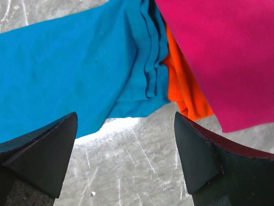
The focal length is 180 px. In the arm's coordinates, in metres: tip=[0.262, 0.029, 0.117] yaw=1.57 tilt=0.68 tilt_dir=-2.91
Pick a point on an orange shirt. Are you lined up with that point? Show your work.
Orange shirt: at (183, 91)
Going straight down, the gripper lands at: (140, 94)
Error right in the picture: about 0.052 m
Error up in the picture: about 0.009 m
Picture right, in the arm's axes = (cos(yaw), sin(yaw)) = (cos(1.57), sin(1.57)) = (0.001, 1.000)
Picture up, in the arm's axes = (-sin(yaw), cos(yaw)) = (-1.000, 0.001)
Move = error right * picture right + error up * picture up = 0.052 * (0.001, 1.000) + 0.009 * (-1.000, 0.001) = (-0.009, 0.052) m
New position = tip + move = (0.262, 0.029) + (-0.009, 0.052) = (0.253, 0.081) m
Distance to move = sqrt((-0.009)^2 + 0.052^2) = 0.053 m
Lined up (within 0.02 m)? 0.053 >= 0.02, so no
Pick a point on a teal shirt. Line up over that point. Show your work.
Teal shirt: at (63, 69)
Going straight down, the gripper lands at: (140, 94)
Error right in the picture: about -0.114 m
Error up in the picture: about 0.032 m
Picture right, in the arm's axes = (cos(yaw), sin(yaw)) = (cos(1.57), sin(1.57)) = (0.001, 1.000)
Picture up, in the arm's axes = (-sin(yaw), cos(yaw)) = (-1.000, 0.001)
Move = error right * picture right + error up * picture up = -0.114 * (0.001, 1.000) + 0.032 * (-1.000, 0.001) = (-0.032, -0.114) m
New position = tip + move = (0.262, 0.029) + (-0.032, -0.114) = (0.230, -0.085) m
Distance to move = sqrt((-0.032)^2 + (-0.114)^2) = 0.118 m
Lined up to begin with (within 0.02 m)? 0.118 >= 0.02, so no
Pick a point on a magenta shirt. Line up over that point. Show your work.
Magenta shirt: at (218, 46)
Going straight down, the gripper lands at: (140, 94)
Error right in the picture: about 0.078 m
Error up in the picture: about 0.059 m
Picture right, in the arm's axes = (cos(yaw), sin(yaw)) = (cos(1.57), sin(1.57)) = (0.001, 1.000)
Picture up, in the arm's axes = (-sin(yaw), cos(yaw)) = (-1.000, 0.001)
Move = error right * picture right + error up * picture up = 0.078 * (0.001, 1.000) + 0.059 * (-1.000, 0.001) = (-0.059, 0.078) m
New position = tip + move = (0.262, 0.029) + (-0.059, 0.078) = (0.203, 0.107) m
Distance to move = sqrt((-0.059)^2 + 0.078^2) = 0.098 m
Lined up to begin with (within 0.02 m)? 0.098 >= 0.02, so no
